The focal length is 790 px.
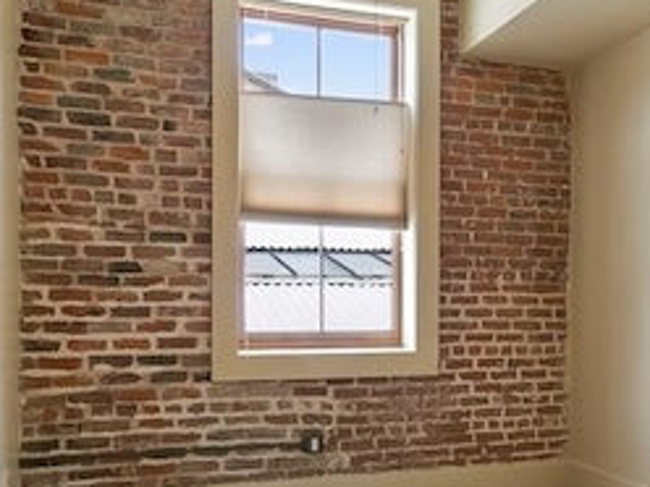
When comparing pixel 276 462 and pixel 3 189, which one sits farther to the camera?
pixel 276 462

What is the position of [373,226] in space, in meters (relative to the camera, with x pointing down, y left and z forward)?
(-0.08, -0.28, 4.48)

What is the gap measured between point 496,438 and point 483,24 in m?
2.38

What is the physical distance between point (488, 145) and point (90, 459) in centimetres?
285

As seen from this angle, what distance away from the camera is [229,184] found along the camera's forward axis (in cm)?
425

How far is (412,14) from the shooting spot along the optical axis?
4.64 meters

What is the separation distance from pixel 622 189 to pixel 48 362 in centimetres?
320

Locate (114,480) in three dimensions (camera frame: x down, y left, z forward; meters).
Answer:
(1.20, 1.05, 3.94)

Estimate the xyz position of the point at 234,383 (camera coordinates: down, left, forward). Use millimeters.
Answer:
(754, 473, 4181)

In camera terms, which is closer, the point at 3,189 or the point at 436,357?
the point at 3,189

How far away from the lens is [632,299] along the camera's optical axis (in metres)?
4.28

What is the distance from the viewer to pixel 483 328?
467 centimetres

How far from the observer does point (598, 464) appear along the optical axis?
4.45 meters

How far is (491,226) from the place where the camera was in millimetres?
4746

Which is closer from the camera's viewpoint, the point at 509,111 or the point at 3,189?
the point at 3,189

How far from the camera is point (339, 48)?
4622 mm

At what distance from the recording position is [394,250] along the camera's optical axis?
15.2ft

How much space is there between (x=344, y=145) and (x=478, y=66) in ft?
3.28

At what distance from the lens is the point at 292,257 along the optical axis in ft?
14.6

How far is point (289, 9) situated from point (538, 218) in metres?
1.91

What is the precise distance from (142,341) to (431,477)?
70.6 inches
